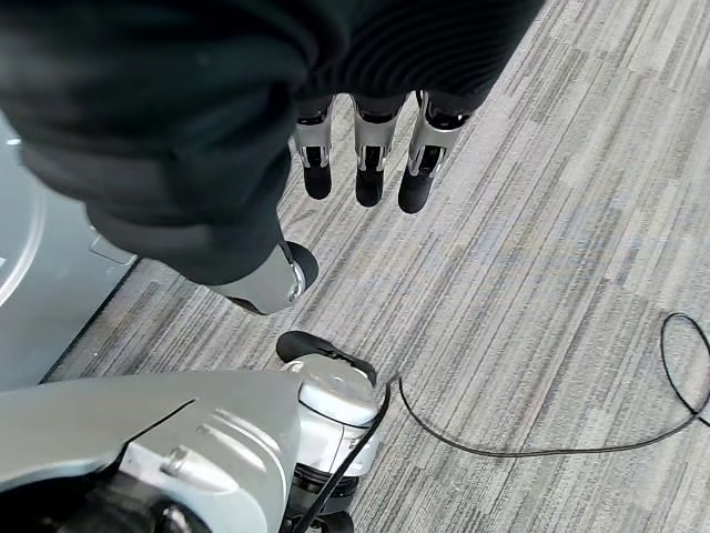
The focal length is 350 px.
Along the camera's viewing axis, the spot at pixel (379, 185) is 18.3 centimetres out.
The distance from the camera to the spot at pixel (419, 275) is 67.7 centimetres.
The z-distance from the camera to the spot at pixel (624, 124) is 73.6 centimetres.
The range from the camera to the spot at pixel (41, 303) is 53.6 centimetres.
